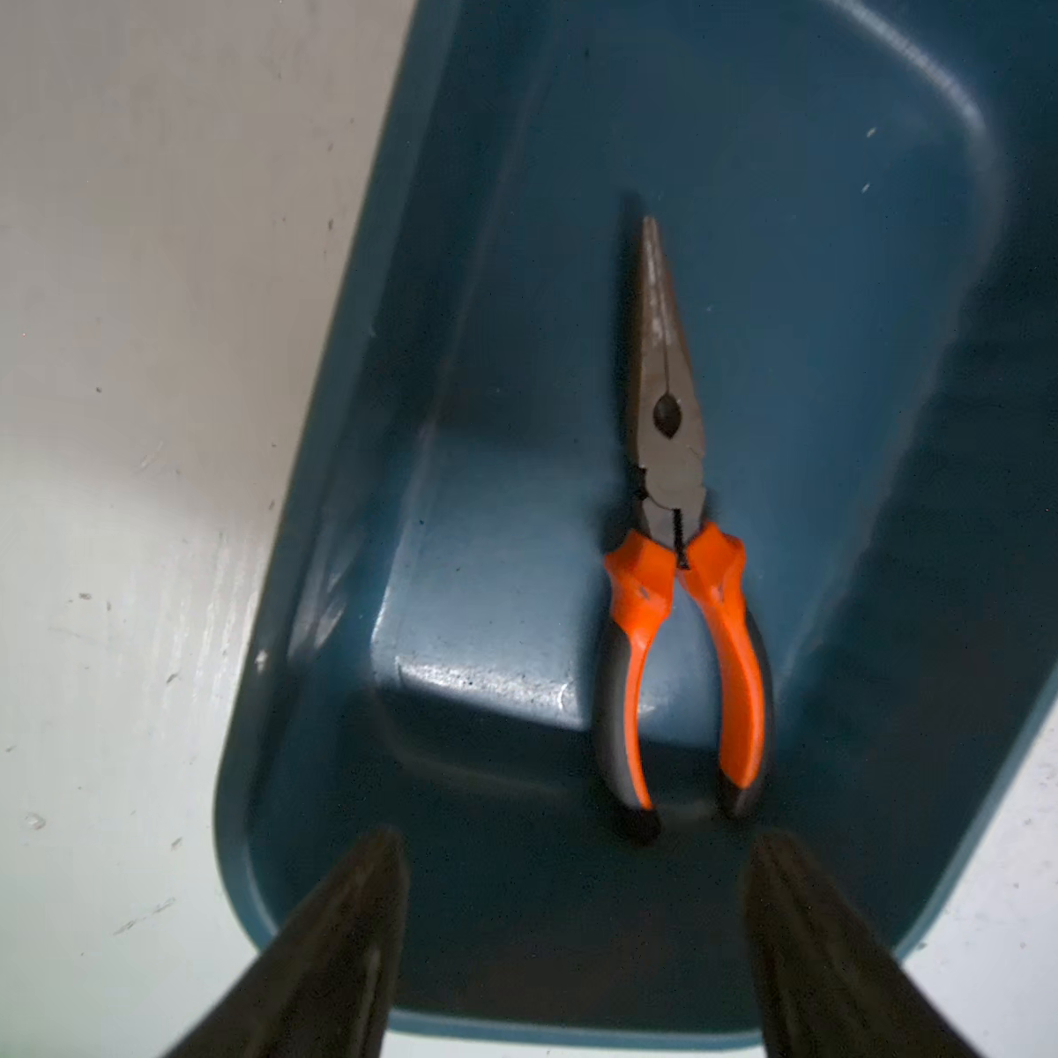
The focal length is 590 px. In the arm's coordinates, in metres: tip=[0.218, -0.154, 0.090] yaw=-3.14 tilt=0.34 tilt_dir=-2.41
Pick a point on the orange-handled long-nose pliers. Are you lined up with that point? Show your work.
Orange-handled long-nose pliers: pixel (678, 545)
Spot straight below the gripper: (508, 642)
Gap right in the image ≈ 0.045 m
Gap up in the image ≈ 0.028 m
Image right, in the arm's axes = (cos(yaw), sin(yaw)) = (cos(-3.14), sin(-3.14)) = (-1.000, -0.002)
Image up, in the arm's axes = (-sin(yaw), cos(yaw)) = (0.002, -1.000)
Move = gap right · image right + gap up · image up = 0.045 · (-1.000, -0.002) + 0.028 · (0.002, -1.000) = (-0.045, -0.028) m
New position = tip + move = (0.218, -0.154) + (-0.045, -0.028) = (0.173, -0.182) m
Distance to move = √((-0.045)² + (-0.028)²) = 0.053 m
Lined up (within 0.02 m)? 0.053 ≥ 0.02, so no
